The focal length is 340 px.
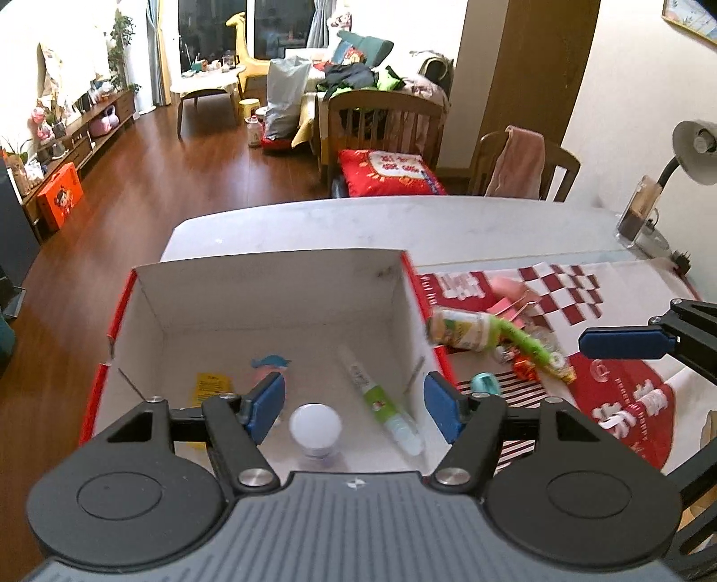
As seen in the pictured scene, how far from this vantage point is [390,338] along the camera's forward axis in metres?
0.385

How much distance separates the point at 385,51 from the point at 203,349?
9.388ft

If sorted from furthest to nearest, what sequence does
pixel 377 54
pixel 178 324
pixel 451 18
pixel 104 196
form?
pixel 377 54 → pixel 104 196 → pixel 451 18 → pixel 178 324

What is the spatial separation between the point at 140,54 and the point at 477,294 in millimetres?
4838

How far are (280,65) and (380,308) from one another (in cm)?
230.3

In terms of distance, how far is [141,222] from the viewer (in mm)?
1730

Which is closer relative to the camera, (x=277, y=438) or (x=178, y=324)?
(x=277, y=438)

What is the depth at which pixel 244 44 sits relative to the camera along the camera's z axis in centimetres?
331.5

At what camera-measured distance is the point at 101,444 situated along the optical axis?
5.9cm

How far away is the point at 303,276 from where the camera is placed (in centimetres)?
33.5

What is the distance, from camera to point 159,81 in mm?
3186

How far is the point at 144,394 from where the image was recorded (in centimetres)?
27.9

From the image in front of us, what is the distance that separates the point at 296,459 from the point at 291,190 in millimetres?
1948

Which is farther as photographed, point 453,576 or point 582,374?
point 582,374

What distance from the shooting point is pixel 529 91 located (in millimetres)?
1857

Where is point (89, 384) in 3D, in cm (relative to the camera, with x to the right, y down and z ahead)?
(-107.0, 34.6, 101.1)

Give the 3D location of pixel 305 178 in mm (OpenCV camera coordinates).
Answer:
(-327, -799, 2116)

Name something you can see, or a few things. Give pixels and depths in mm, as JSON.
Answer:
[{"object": "red-sided cardboard box", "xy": [278, 286], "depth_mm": 340}, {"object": "yellow card", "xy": [210, 384], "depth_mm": 294}, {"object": "white-capped jar", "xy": [314, 425], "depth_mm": 242}, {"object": "desk", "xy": [358, 220], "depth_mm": 547}, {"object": "green-and-white tube", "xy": [381, 398], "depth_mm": 318}, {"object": "green-capped bottle", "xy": [466, 330], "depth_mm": 358}]
